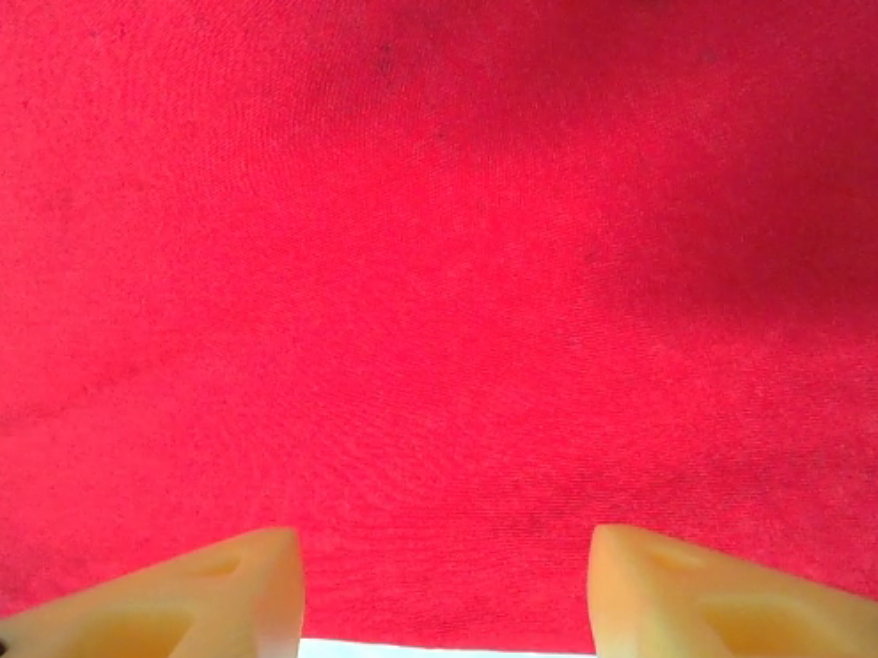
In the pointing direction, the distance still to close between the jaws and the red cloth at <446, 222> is 5.5 centimeters.
